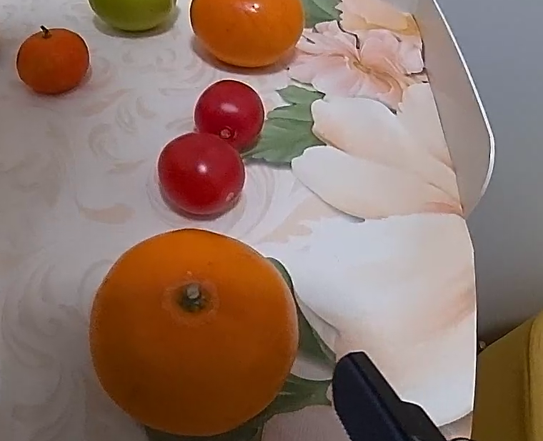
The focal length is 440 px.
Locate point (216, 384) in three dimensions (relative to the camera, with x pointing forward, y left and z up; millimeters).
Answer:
(96, 12, -38)

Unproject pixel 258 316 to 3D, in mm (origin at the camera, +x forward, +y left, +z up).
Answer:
(102, 3, -23)

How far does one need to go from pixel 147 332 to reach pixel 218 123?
0.345ft

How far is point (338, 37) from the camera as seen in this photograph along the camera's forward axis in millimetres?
269

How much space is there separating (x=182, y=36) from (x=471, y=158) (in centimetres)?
17.6

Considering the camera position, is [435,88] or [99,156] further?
[435,88]

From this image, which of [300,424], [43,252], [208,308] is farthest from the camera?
[43,252]

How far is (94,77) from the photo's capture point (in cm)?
21.2

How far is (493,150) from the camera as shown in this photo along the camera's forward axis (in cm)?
16.3

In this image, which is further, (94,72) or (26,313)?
(94,72)

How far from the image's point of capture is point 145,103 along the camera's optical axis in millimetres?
203

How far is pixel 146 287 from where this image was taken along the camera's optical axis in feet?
0.335

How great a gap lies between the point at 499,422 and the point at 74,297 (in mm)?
660

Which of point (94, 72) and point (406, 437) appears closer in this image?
point (406, 437)

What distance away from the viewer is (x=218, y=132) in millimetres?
179

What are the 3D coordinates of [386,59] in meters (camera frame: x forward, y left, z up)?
(0.260, -0.077, 0.100)

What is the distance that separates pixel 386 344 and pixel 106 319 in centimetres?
9.6

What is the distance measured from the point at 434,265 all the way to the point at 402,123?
8.3 centimetres

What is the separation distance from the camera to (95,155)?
17.9cm

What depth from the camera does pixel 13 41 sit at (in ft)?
0.753

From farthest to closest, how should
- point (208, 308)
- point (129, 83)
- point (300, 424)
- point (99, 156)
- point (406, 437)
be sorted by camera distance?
point (129, 83)
point (99, 156)
point (300, 424)
point (208, 308)
point (406, 437)

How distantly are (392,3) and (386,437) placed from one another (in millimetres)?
303

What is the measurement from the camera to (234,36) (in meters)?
0.207
